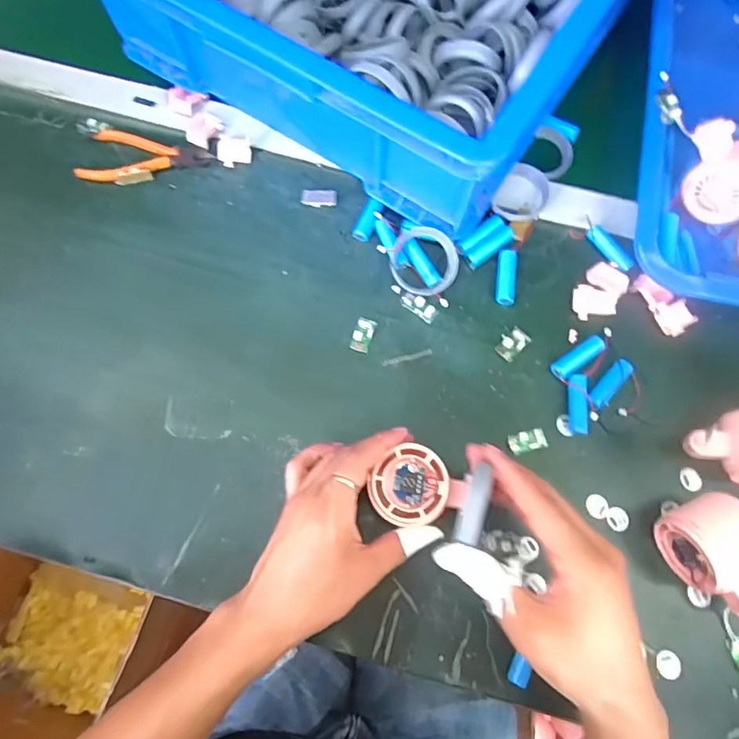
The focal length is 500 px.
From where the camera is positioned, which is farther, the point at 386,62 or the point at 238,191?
the point at 238,191

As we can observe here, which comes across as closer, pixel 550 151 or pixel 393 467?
pixel 393 467

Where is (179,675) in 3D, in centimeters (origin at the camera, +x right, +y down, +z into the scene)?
(-11.9, 19.0, 31.1)

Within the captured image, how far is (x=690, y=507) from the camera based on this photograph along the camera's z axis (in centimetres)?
36.7

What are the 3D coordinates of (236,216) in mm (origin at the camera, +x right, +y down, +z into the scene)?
(-122, -140, 459)

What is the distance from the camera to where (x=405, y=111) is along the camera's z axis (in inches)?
14.17

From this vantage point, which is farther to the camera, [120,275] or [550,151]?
[550,151]

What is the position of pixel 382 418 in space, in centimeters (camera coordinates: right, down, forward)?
(1.1, 4.1, 42.2)

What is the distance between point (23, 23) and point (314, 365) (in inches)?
25.99

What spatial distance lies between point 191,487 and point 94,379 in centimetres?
12.4

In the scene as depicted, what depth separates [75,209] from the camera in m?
0.452

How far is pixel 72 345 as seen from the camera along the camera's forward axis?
0.421 meters

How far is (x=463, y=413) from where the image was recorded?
42.1 centimetres

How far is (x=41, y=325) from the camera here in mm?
420

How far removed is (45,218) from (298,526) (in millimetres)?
359

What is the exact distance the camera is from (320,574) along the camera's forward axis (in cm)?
31.5

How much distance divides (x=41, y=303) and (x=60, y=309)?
1.6 cm

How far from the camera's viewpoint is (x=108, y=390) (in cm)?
41.6

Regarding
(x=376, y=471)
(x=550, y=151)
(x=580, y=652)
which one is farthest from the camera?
(x=550, y=151)

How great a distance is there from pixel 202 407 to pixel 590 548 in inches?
11.81

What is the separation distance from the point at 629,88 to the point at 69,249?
54.7cm

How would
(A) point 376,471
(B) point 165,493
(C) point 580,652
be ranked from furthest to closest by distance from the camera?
(B) point 165,493
(A) point 376,471
(C) point 580,652

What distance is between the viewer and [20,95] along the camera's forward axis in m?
0.482
